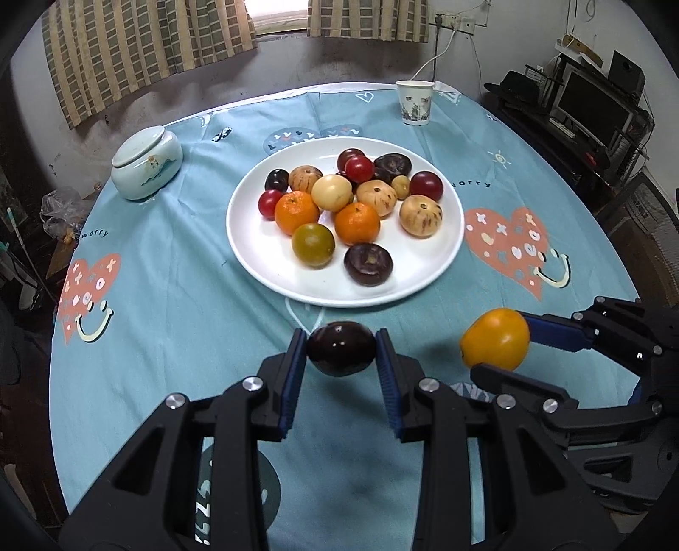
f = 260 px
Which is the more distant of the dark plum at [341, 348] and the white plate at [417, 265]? white plate
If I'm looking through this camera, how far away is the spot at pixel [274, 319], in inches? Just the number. 9
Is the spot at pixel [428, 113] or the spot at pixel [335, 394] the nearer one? spot at pixel [335, 394]
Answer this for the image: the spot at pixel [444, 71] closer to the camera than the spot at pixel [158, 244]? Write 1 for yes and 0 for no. 0
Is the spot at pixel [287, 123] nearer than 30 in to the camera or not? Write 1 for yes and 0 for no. 1
